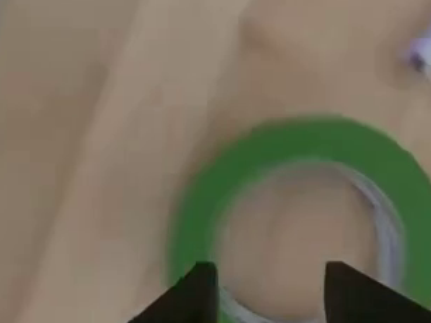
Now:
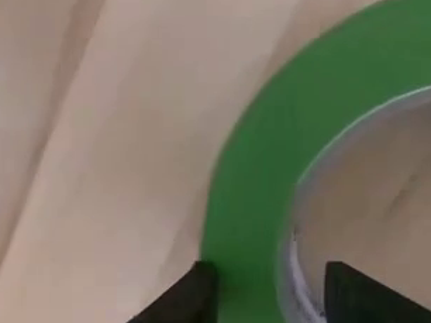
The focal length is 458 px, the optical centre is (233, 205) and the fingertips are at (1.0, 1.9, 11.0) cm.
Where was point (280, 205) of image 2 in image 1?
[208, 245]
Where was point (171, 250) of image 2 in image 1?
[139, 284]
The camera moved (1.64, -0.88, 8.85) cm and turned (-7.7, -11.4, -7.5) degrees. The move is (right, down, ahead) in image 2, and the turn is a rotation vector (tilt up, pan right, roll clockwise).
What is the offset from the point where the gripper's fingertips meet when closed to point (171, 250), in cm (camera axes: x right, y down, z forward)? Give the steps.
Match in image 1: (139, 284)
Lens distortion: small
With the camera's turn undone = (139, 284) rotated by (7.7, 11.4, 7.5) degrees = (227, 214)
Disparity in x = 227 - 171 = 56 px
Pixels from centre = 227 - 233 = -6 px
Depth = (focal length * move right - pixels from centre * move ahead) / disparity = (458 * 1.64 - (-6) * 8.85) / 56 = (751.12 - (-53.1)) / 56 = 804.22 / 56 = 14.4 cm
Right of the camera = (x - centre x) * depth / focal length = (171 - 233) * 14.4 / 458 = -1.9 cm
Down from the camera = (y - centre y) * depth / focal length = (250 - 205) * 14.4 / 458 = 1.4 cm
From the fingertips = (right, down, depth) - fingertips = (-1.9, 1.4, 14.4) - (1.0, 1.9, 11.0) = (-2.9, -0.5, 3.4) cm
Between the fingers? no
